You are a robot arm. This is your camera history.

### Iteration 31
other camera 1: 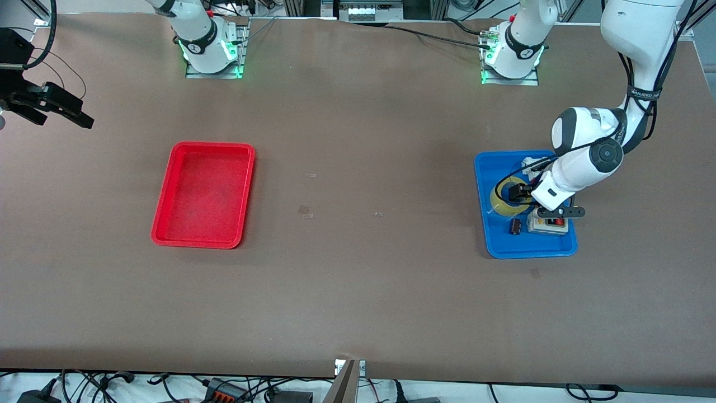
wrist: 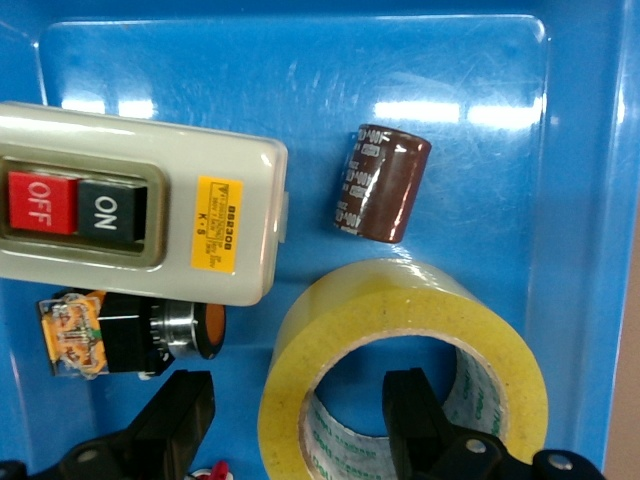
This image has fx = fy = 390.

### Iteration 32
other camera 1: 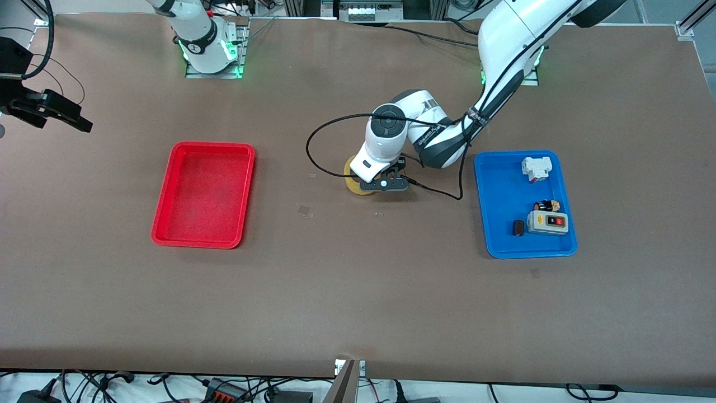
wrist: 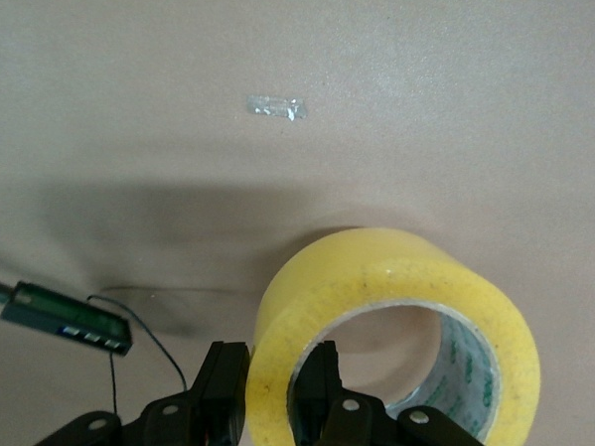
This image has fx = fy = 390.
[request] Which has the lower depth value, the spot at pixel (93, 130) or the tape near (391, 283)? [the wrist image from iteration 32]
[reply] the tape near (391, 283)
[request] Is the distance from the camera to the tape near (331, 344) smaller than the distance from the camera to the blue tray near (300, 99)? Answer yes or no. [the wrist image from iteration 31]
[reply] yes
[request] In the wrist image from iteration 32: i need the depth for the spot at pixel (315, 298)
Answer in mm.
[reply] 124 millimetres
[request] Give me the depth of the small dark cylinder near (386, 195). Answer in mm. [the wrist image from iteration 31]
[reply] 147 millimetres
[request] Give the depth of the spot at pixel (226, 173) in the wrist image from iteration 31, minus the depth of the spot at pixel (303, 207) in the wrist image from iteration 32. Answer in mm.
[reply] -77 millimetres
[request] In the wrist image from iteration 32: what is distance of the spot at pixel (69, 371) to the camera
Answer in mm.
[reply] 217 millimetres
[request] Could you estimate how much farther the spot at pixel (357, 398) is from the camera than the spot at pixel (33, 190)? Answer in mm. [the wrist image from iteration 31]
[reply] 76 millimetres
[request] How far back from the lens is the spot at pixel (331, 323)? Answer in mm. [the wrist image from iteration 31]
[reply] 136 millimetres
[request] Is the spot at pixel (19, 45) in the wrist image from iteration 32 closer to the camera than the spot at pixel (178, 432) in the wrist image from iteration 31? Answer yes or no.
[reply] no
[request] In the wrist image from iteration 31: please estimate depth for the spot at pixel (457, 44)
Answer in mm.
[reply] 161 millimetres
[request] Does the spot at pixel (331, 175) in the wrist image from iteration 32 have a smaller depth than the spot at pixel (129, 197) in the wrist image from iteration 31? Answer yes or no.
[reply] no
